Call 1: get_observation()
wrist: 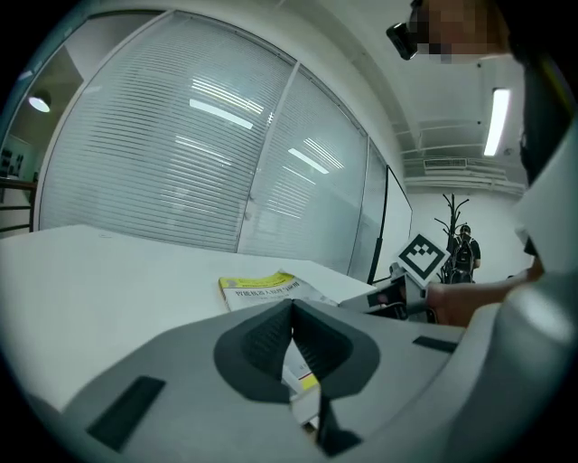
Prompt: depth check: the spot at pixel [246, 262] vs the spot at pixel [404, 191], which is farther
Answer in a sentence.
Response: I think the spot at pixel [404, 191].

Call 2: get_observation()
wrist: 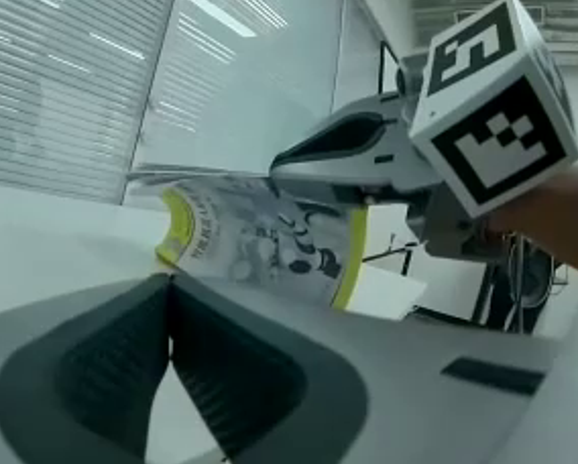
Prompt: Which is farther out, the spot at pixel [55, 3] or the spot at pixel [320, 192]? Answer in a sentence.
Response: The spot at pixel [55, 3] is the farther one.

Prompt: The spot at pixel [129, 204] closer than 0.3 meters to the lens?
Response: No

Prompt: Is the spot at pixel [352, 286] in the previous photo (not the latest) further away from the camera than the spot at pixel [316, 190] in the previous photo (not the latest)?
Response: No

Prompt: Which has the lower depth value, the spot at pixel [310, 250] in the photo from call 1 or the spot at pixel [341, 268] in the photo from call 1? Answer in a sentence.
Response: The spot at pixel [310, 250] in the photo from call 1 is closer to the camera.

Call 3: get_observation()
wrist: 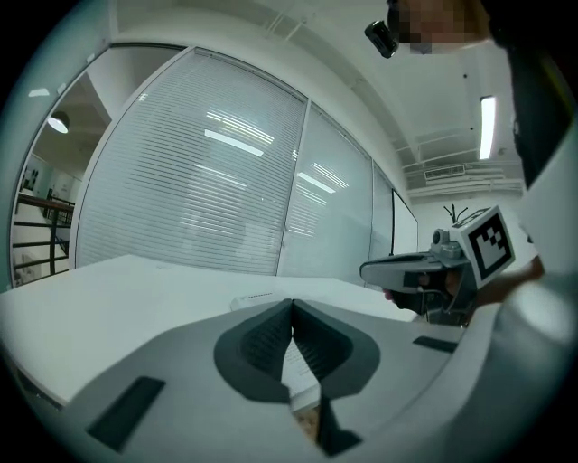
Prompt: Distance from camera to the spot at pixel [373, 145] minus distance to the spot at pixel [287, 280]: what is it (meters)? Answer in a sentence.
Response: The spot at pixel [373, 145] is farther by 0.845 meters.

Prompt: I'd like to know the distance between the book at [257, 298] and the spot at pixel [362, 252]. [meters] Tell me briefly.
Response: 1.186 meters or so.

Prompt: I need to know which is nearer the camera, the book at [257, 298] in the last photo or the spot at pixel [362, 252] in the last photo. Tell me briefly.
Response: The book at [257, 298] in the last photo, I think.

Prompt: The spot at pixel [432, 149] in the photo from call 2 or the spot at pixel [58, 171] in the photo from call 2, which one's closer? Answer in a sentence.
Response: The closer one is the spot at pixel [432, 149] in the photo from call 2.

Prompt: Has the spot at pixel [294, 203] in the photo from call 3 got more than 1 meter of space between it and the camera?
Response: No

